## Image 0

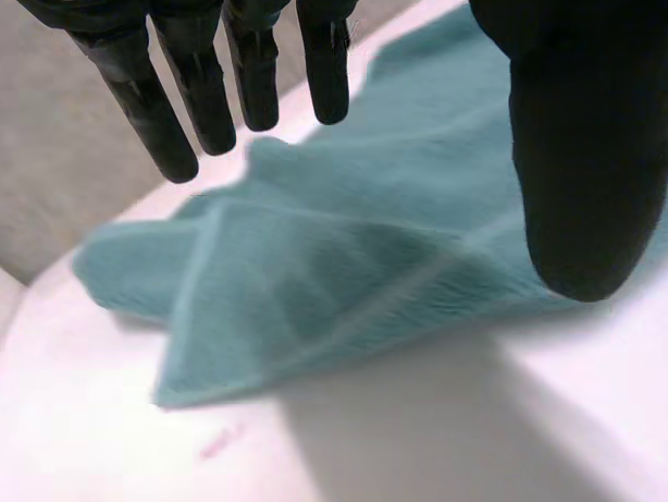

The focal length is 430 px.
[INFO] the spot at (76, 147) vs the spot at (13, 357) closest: the spot at (13, 357)
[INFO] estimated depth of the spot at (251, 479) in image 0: 0.192 meters
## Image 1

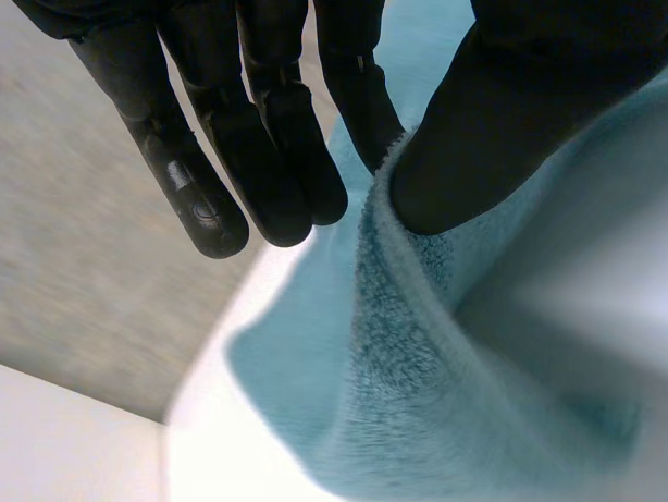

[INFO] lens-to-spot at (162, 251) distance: 0.614 meters
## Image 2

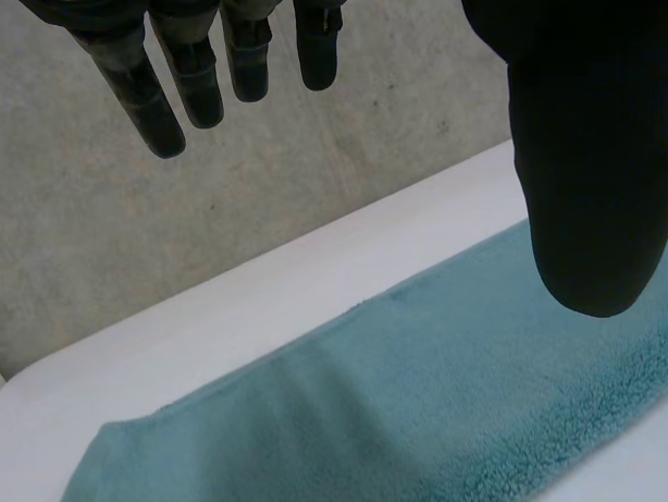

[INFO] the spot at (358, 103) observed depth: 0.690 meters
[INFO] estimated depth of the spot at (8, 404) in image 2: 0.495 meters
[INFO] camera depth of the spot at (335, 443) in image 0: 0.186 meters
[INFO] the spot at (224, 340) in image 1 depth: 0.596 meters
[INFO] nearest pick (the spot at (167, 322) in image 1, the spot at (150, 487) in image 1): the spot at (150, 487) in image 1
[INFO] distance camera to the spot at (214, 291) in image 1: 0.649 meters
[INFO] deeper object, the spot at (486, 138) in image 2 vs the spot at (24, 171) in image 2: the spot at (486, 138) in image 2
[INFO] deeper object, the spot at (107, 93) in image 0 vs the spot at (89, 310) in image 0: the spot at (107, 93) in image 0
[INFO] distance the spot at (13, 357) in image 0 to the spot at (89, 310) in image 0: 0.113 meters
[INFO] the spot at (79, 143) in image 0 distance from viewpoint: 0.632 meters
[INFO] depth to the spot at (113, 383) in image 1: 0.613 meters
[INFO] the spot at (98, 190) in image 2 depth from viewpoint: 0.588 meters
